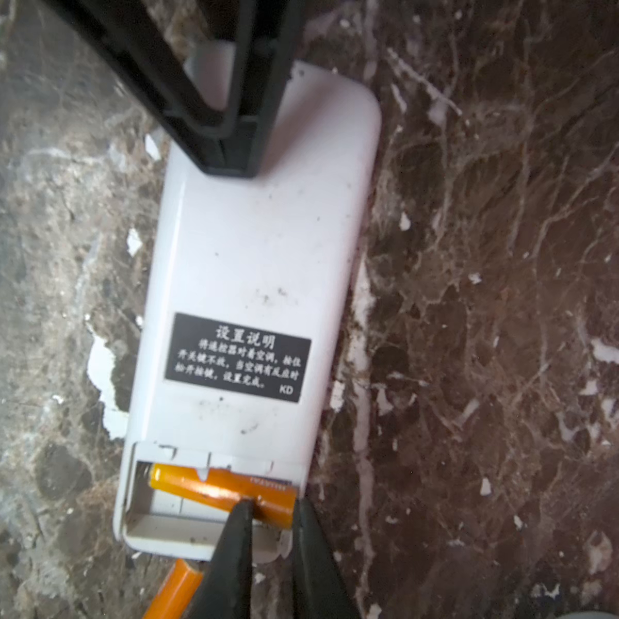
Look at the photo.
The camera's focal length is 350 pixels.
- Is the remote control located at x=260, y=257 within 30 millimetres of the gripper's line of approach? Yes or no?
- No.
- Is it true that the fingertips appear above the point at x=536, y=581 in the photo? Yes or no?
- Yes.
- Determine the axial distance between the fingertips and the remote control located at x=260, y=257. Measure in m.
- Around 0.026 metres.
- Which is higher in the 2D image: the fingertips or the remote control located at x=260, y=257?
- The remote control located at x=260, y=257.
